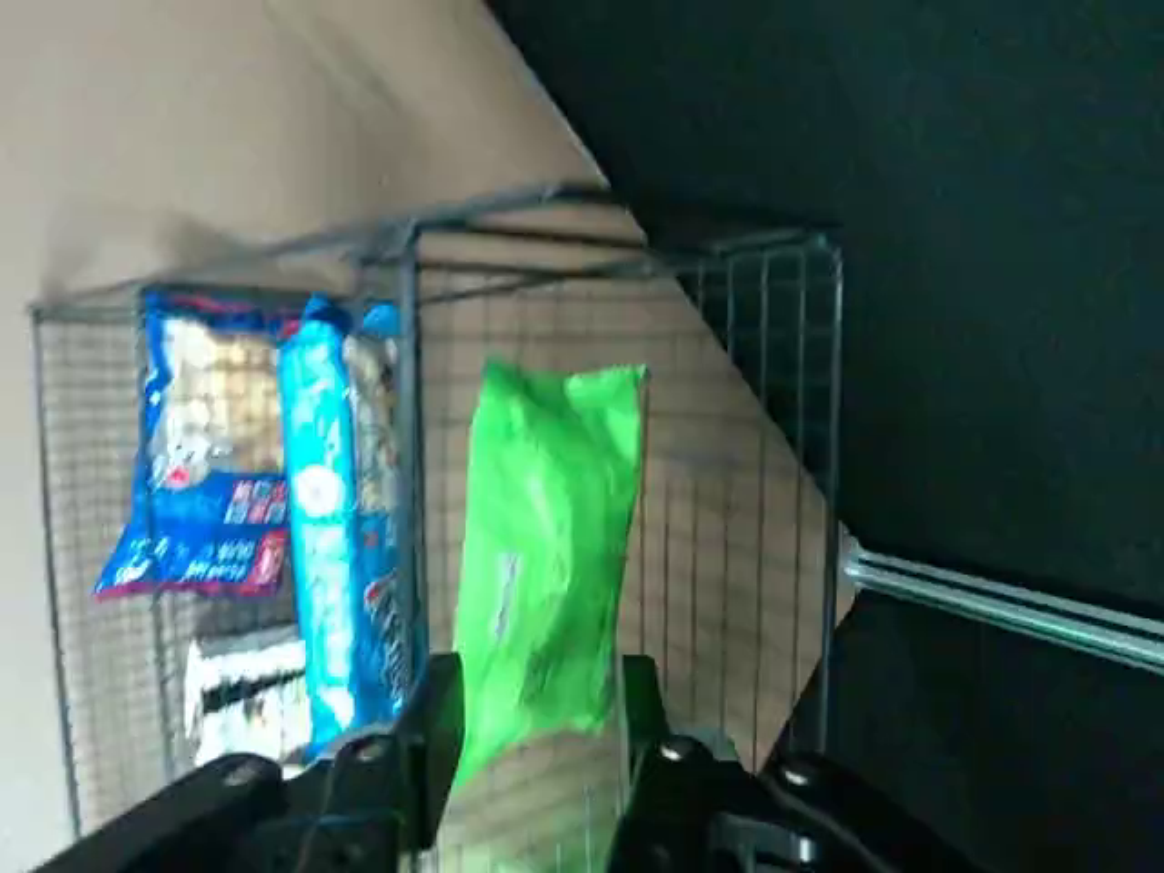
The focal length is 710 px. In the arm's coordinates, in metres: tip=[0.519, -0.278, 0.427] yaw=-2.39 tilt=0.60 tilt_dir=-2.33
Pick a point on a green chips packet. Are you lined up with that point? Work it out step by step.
Green chips packet: pixel (548, 557)
Where the gripper would land, going straight down: (454, 624)
Offset right in the picture ≈ 0.019 m
Offset up in the picture ≈ 0.020 m
Picture right, in the arm's axes = (cos(yaw), sin(yaw)) = (cos(-2.39), sin(-2.39)) = (-0.731, -0.683)
Picture up, in the arm's axes = (-sin(yaw), cos(yaw)) = (0.683, -0.731)
Move = offset right × picture right + offset up × picture up = 0.019 × (-0.731, -0.683) + 0.020 × (0.683, -0.731) = (0.000, -0.028) m
Goal = tip + move = (0.519, -0.278) + (0.000, -0.028) = (0.519, -0.306) m
Distance to move = √(0.000² + (-0.028)²) = 0.028 m
Lined up (within 0.02 m)? 0.028 ≥ 0.02, so no
